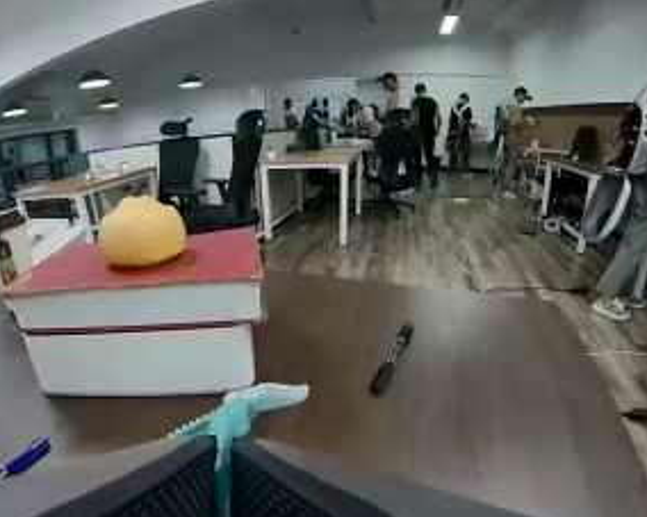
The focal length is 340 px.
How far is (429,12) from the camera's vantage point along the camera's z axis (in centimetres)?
533.5

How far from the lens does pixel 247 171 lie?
233.8 cm

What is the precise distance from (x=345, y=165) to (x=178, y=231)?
2.710m

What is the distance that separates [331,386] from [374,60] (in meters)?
6.417

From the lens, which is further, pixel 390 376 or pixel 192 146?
pixel 192 146

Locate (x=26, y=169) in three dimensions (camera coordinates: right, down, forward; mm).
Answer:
(-4487, -1493, 3966)

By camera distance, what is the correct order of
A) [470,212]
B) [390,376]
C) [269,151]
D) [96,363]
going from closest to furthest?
[96,363]
[390,376]
[269,151]
[470,212]

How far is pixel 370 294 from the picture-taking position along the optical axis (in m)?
0.577

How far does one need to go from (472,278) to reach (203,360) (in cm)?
258.0

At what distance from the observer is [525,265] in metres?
2.866

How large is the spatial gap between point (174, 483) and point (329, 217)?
13.169 ft

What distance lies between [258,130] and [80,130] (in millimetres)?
4273

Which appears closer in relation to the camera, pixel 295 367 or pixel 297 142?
pixel 295 367

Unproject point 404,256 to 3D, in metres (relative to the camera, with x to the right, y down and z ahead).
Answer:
(0.687, -0.021, 2.984)

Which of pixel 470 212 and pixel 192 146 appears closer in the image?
pixel 192 146

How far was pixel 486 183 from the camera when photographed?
19.814 ft

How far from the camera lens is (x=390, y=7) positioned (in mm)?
5262

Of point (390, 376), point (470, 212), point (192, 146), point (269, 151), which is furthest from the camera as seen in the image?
point (470, 212)

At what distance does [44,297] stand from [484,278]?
276.7cm

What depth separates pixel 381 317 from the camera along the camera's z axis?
0.512 m

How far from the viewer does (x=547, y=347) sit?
0.446 m

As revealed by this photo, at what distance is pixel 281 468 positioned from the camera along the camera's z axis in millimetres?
85

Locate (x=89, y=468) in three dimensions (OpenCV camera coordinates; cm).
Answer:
(-5.5, 5.3, 6.3)
